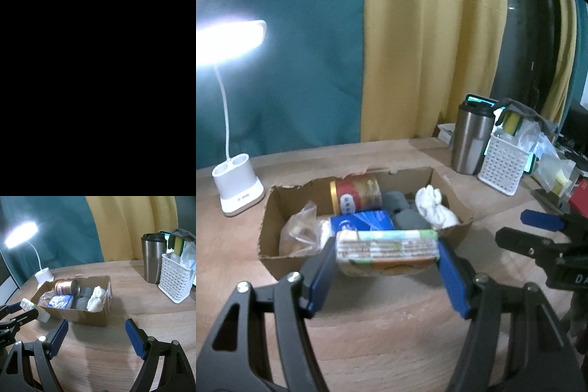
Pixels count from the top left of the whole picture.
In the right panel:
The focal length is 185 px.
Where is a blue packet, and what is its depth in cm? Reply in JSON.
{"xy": [362, 220], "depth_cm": 22.1}
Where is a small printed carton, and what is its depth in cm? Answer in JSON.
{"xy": [387, 246], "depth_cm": 10.7}
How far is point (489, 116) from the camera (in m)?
0.32
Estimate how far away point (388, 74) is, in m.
0.39
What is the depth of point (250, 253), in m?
0.21
